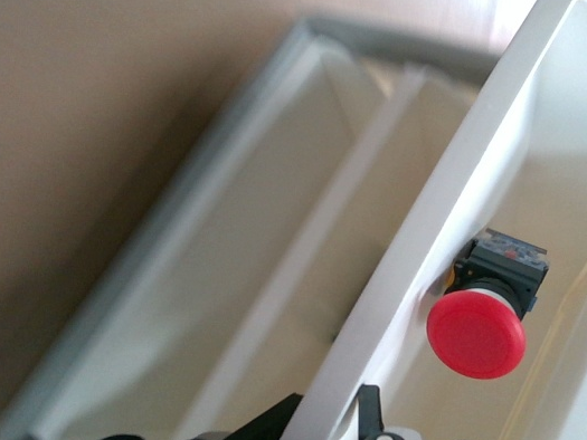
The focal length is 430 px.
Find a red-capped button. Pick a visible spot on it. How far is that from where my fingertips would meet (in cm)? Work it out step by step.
Where the fingertips would meet: at (330, 408), depth ≈ 16.4 cm
Red-capped button: at (474, 334), depth ≈ 17.9 cm
Ahead = object depth - fingertip depth = 17.9 - 16.4 = 1.5 cm
Right of the fingertips ≈ 5.8 cm
Down from the fingertips ≈ -2.5 cm
Straight-line distance = √(ahead² + right² + down²) = √(1.5² + 5.8² + (-2.5)²) = 6.5 cm
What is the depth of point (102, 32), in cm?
17.1
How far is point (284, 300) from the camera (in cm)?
19.7
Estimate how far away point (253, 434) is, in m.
0.121
